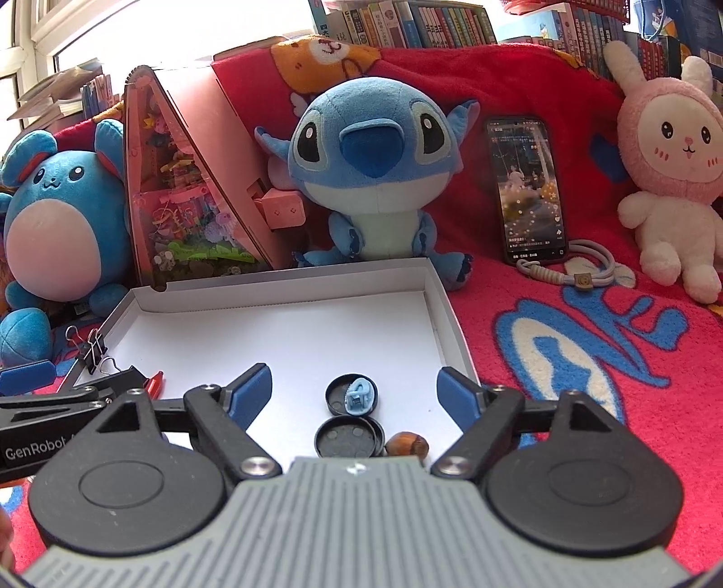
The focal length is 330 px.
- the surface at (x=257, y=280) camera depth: 293 mm
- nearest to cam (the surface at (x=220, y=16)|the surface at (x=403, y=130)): the surface at (x=403, y=130)
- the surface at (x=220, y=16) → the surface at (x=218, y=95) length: 353 mm
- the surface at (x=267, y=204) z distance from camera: 306 mm
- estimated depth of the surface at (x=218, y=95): 288 mm
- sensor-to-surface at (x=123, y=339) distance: 271 mm
